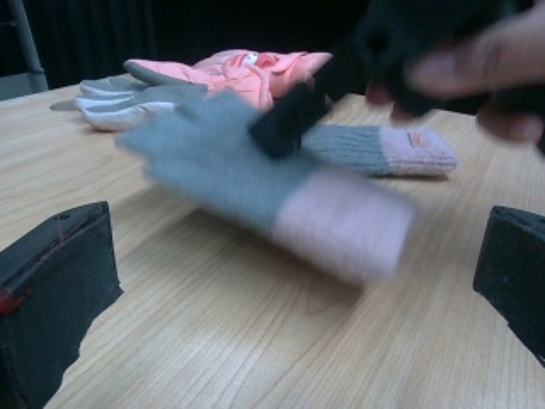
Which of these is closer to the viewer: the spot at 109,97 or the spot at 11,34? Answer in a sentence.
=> Depth-wise, of the spot at 109,97 and the spot at 11,34, the nearer is the spot at 109,97.
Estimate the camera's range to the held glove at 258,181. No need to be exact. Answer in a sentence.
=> The z-distance from the camera to the held glove at 258,181 is 0.18 meters.
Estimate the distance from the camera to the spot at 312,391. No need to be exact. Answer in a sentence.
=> In camera coordinates, the spot at 312,391 has a depth of 0.14 meters.
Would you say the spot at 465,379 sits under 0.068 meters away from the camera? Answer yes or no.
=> No.
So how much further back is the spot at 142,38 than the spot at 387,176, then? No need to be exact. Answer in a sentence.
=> Measured from the camera, the spot at 142,38 sits behind the spot at 387,176 by 1.54 meters.
